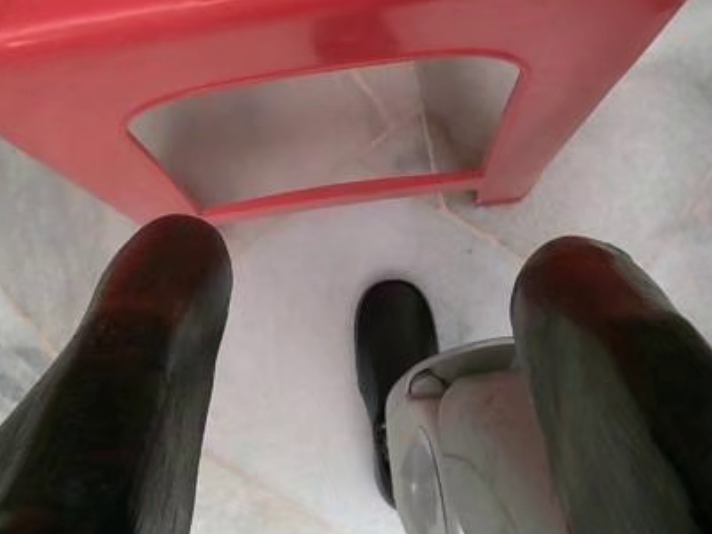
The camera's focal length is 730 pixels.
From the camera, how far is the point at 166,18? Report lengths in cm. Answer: 19.9 centimetres.
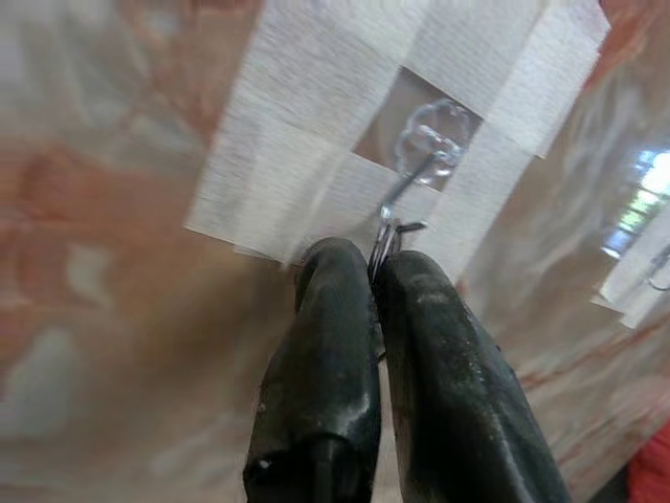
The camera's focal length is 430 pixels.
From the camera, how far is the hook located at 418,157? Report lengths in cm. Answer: 11.1 centimetres.
